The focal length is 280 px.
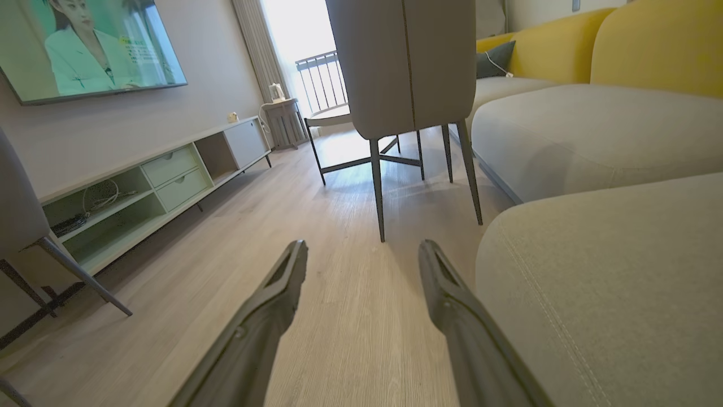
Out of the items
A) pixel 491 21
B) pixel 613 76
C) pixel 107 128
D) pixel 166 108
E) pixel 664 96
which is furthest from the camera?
pixel 491 21

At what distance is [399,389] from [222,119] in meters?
3.015

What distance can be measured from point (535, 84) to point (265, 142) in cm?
236.0

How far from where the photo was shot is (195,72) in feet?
8.508

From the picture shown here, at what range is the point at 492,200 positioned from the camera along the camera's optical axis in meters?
1.217

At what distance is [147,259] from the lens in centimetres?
158.3

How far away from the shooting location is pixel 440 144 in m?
2.125

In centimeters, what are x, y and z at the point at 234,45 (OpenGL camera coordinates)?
(-152.3, 190.5, -333.1)

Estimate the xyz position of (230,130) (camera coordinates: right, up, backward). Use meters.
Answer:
(-1.082, 0.602, -2.315)

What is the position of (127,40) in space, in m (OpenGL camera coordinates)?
(-1.645, 1.144, -1.896)

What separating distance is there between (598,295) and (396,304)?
0.592m

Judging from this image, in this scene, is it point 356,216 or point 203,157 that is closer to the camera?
point 356,216

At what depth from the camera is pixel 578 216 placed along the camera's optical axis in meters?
0.397

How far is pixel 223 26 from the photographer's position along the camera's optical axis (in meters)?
3.174

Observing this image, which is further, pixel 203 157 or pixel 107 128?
pixel 203 157

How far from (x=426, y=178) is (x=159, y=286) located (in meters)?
1.479

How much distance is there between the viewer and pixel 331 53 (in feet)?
12.115

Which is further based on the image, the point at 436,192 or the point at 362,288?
the point at 436,192

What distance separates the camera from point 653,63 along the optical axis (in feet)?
3.581

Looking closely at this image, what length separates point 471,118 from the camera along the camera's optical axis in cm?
162.1

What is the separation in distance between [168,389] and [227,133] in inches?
76.43

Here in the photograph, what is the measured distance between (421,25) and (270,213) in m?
1.341

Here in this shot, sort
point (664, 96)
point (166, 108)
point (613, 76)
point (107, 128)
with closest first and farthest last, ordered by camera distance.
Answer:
point (664, 96)
point (613, 76)
point (107, 128)
point (166, 108)
